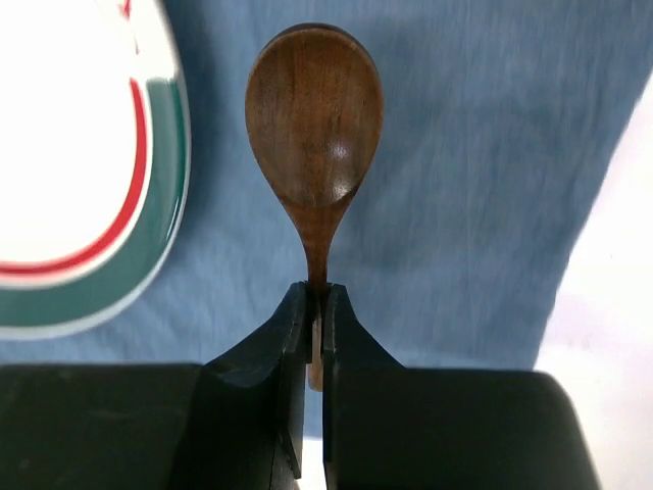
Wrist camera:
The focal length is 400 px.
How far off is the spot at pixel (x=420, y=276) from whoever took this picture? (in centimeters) It's about 16.3 cm away.
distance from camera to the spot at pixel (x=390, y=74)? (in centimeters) That's 12.8 cm.
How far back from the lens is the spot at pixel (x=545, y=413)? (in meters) That's 0.031 m.
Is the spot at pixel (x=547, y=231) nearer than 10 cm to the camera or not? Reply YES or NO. NO
